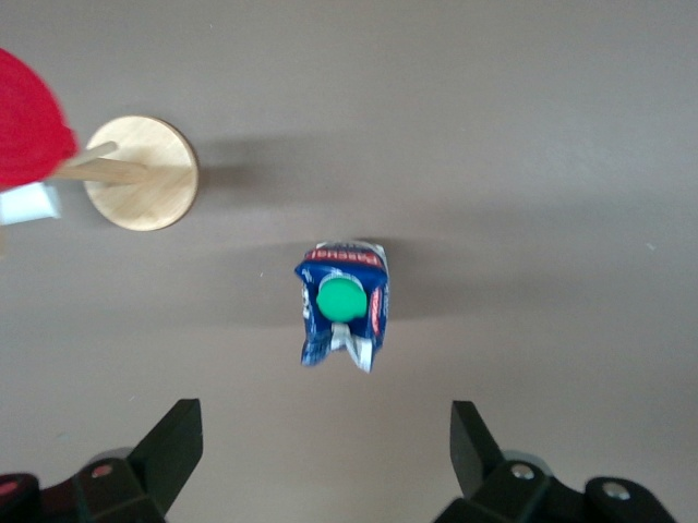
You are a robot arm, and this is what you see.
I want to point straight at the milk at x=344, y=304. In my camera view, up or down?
up
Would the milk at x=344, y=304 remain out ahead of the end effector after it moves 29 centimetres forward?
nope
